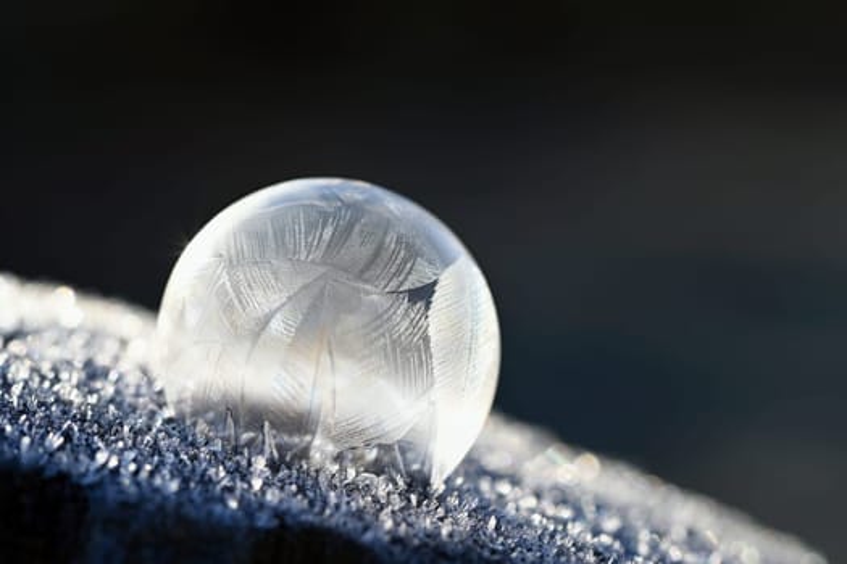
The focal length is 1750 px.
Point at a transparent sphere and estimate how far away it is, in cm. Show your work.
Pixel: (334, 324)
Opposite edges: (170, 279), (496, 373)
Size in the image = √((496 − 170)² + (373 − 279)²) = 339 px
Actual size ≈ 3.5 cm
Depth = focal length × actual size / size in the image = 1750 × 3.5 / 339 = 18.1 cm
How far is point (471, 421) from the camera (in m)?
0.19
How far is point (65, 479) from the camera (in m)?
0.16
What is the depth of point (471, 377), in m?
0.19
